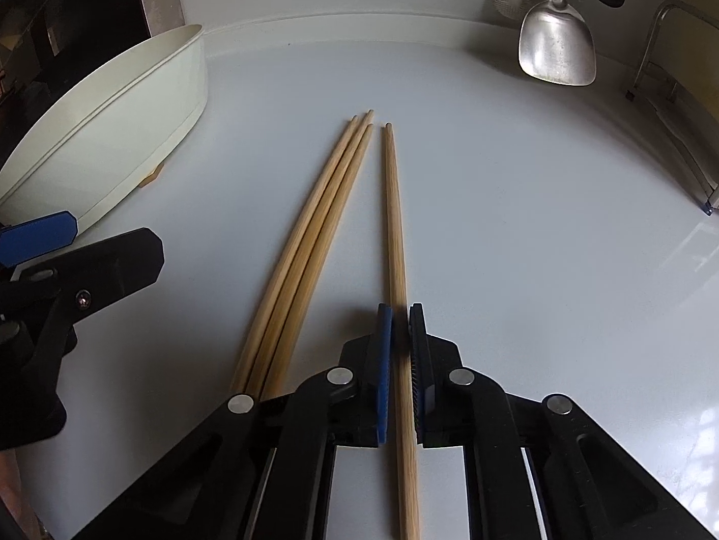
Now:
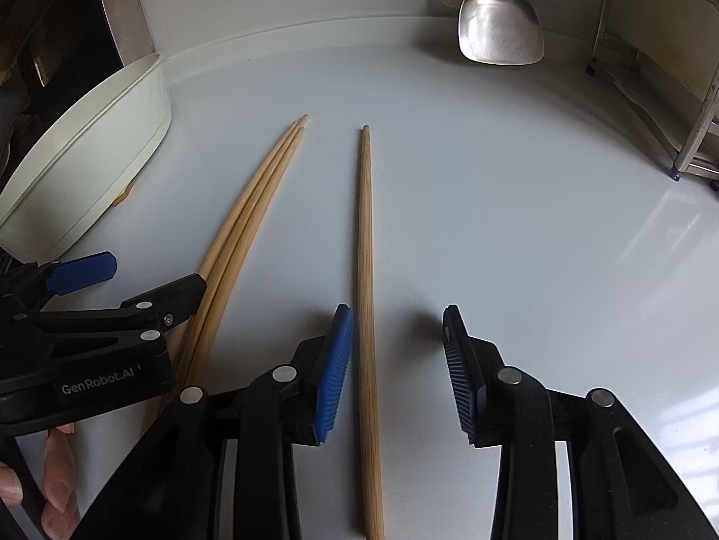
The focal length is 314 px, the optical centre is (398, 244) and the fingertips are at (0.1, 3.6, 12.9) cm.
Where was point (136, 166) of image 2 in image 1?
[169, 146]
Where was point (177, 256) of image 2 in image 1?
[210, 249]
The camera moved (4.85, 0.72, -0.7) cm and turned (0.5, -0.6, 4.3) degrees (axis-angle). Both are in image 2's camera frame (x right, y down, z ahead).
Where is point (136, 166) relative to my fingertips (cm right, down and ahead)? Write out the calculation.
Same point in image 1: (169, 146)
Lens distortion: too large to triangulate
Depth by eye ≈ 19.5 cm
Right of the camera ≈ -22.8 cm
Down from the camera ≈ -6.8 cm
From the fingertips = (right, down, depth) − fingertips = (-22.8, -6.8, 19.5) − (0.1, 3.6, 12.9) = (-22.9, -10.4, 6.6) cm
Between the fingers? no
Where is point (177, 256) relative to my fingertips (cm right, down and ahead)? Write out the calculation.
Same point in image 1: (210, 249)
Lens distortion: too large to triangulate
Depth by eye ≈ 15.5 cm
Right of the camera ≈ -13.3 cm
Down from the camera ≈ 0.7 cm
From the fingertips = (right, down, depth) − fingertips = (-13.3, 0.7, 15.5) − (0.1, 3.6, 12.9) = (-13.4, -2.9, 2.6) cm
Between the fingers? no
